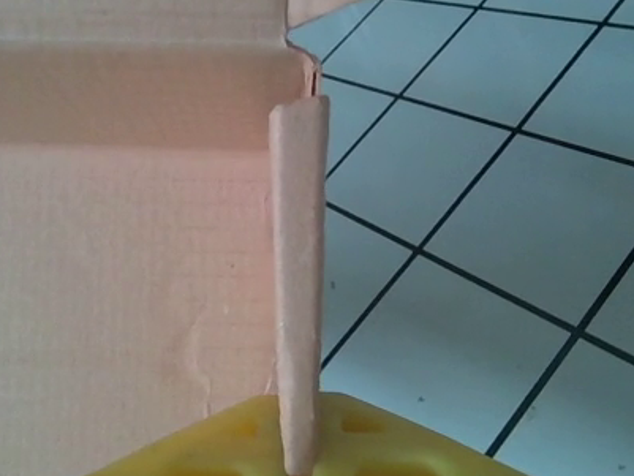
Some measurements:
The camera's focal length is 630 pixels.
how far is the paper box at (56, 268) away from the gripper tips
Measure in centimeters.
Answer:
about 5.2 centimeters
